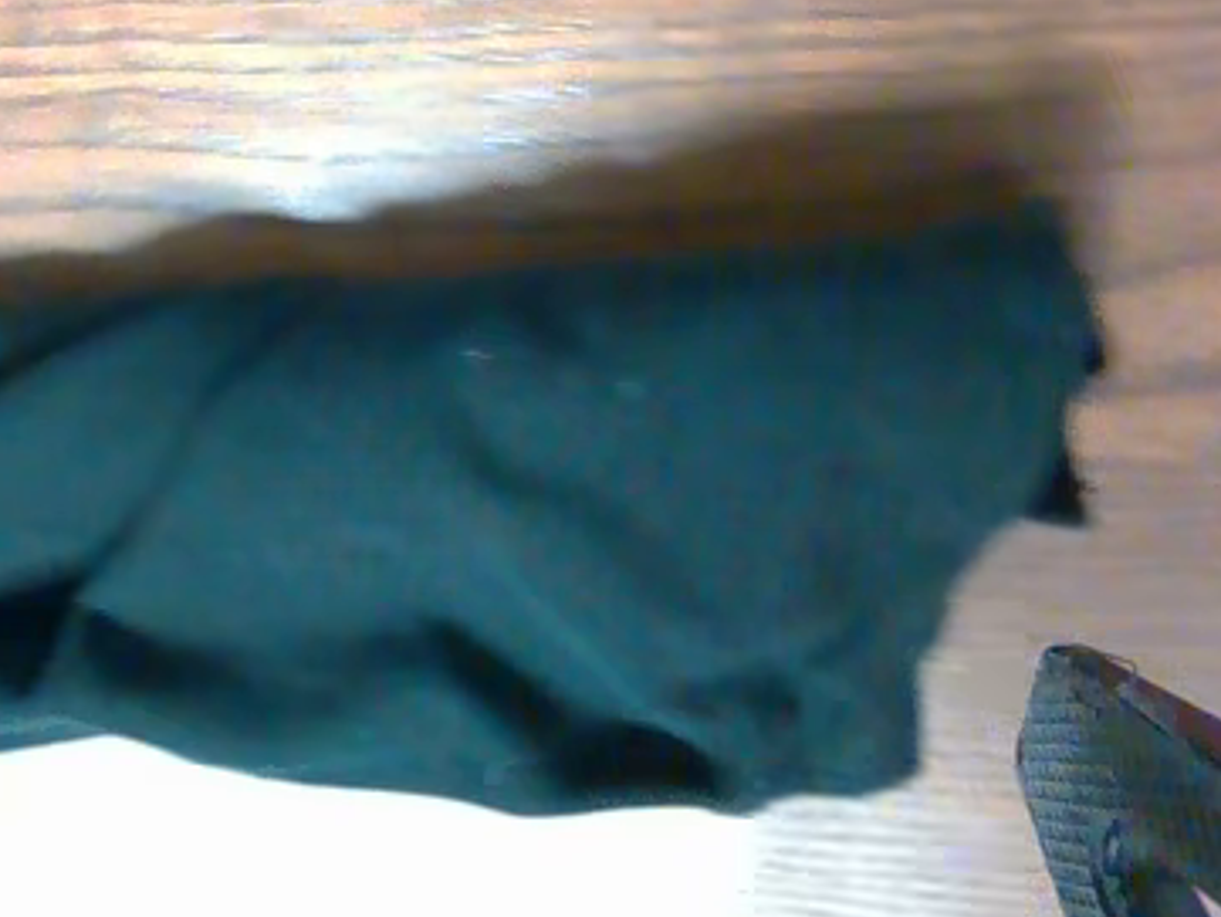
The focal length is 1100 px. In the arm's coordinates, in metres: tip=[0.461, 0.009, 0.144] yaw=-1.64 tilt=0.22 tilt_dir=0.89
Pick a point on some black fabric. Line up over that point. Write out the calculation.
Black fabric: pixel (502, 543)
Where the gripper would land: (587, 352)
Offset right in the picture ≈ -0.015 m
Offset up in the picture ≈ -0.041 m
Picture right, in the arm's axes = (cos(yaw), sin(yaw)) = (cos(-1.64), sin(-1.64)) = (-0.069, -0.998)
Picture up, in the arm's axes = (-sin(yaw), cos(yaw)) = (0.998, -0.069)
Move = offset right × picture right + offset up × picture up = -0.015 × (-0.069, -0.998) + (-0.041) × (0.998, -0.069) = (-0.040, 0.018) m
New position = tip + move = (0.461, 0.009) + (-0.040, 0.018) = (0.421, 0.027) m
Distance to move = √((-0.040)² + 0.018²) = 0.044 m
Lined up before the move (within 0.02 m)? 0.044 ≥ 0.02, so no
